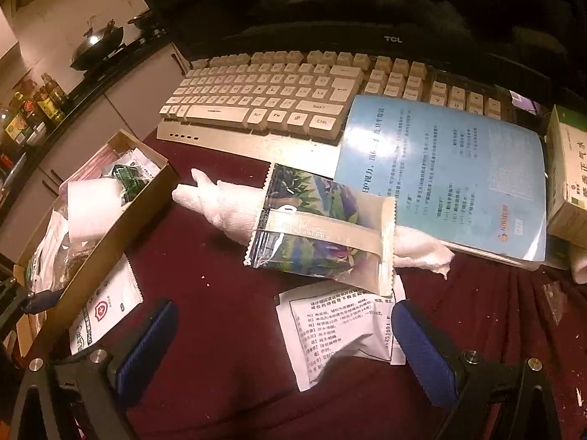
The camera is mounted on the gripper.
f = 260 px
If the blue booklet were pushed toward the right edge of the photo, would it get horizontally farther from the leaf-printed plastic pouch?
yes
From the camera's view, which side of the blue booklet should I push, right or left, to slide it away from the leaf-printed plastic pouch?
left
Should the camera swing right or left to bring the box at pixel (156, 194) toward the centre of the view?
left
